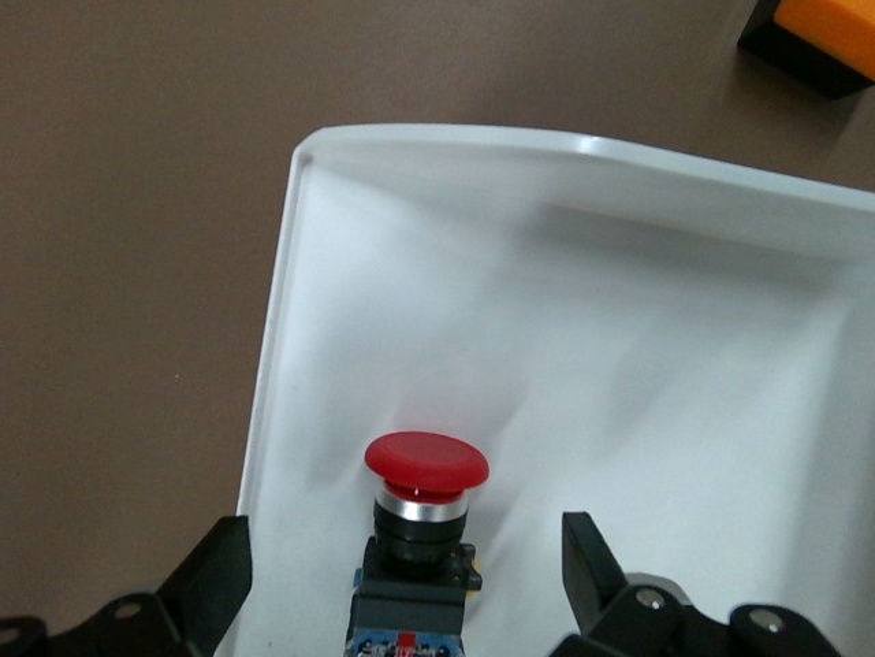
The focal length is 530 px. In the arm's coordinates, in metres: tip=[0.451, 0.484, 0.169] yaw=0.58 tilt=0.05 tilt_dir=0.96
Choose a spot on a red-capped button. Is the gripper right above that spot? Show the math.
Red-capped button: pixel (424, 461)
Where the gripper would land: (405, 523)
Offset right in the picture ≈ 0.006 m
Offset up in the picture ≈ 0.022 m
Picture right, in the arm's axes = (cos(yaw), sin(yaw)) = (cos(0.58), sin(0.58)) = (0.836, 0.548)
Picture up, in the arm's axes = (-sin(yaw), cos(yaw)) = (-0.548, 0.836)
Move = offset right * picture right + offset up * picture up = 0.006 * (0.836, 0.548) + 0.022 * (-0.548, 0.836) = (-0.007, 0.022) m
New position = tip + move = (0.451, 0.484) + (-0.007, 0.022) = (0.444, 0.506) m
Length of the move = sqrt((-0.007)^2 + 0.022^2) = 0.023 m
Lined up (within 0.02 m)? 0.023 >= 0.02, so no
